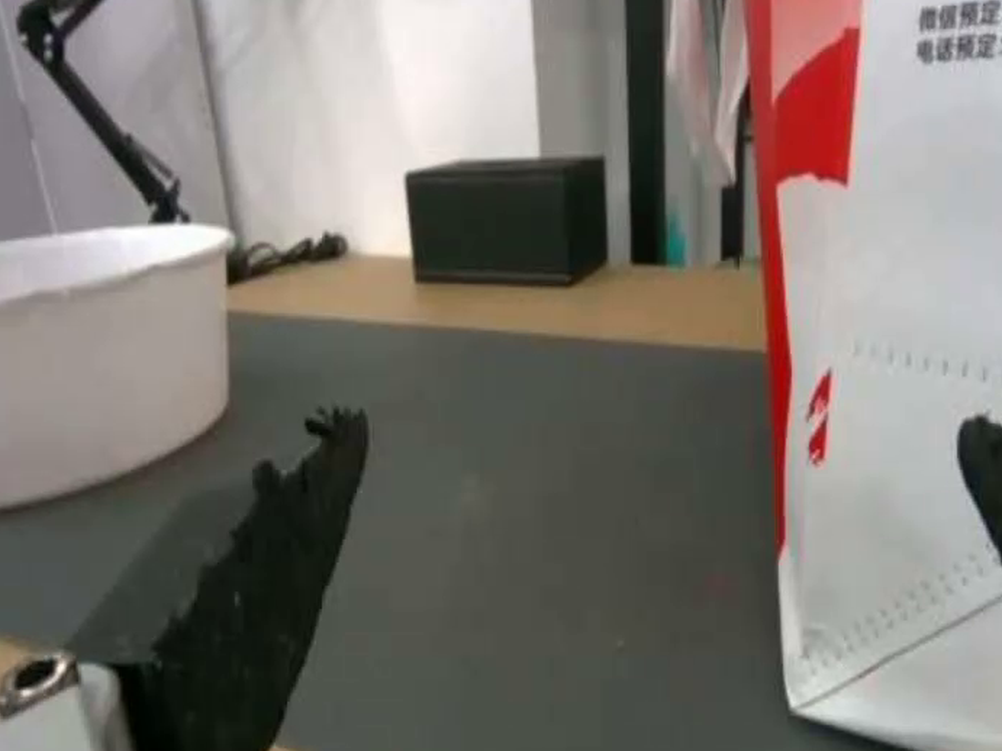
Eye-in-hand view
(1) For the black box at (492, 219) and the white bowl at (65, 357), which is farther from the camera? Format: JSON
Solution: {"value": "black box"}
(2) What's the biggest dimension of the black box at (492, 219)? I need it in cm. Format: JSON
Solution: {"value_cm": 22.4}
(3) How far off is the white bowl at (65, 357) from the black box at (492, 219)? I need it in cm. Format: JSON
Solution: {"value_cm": 45.8}
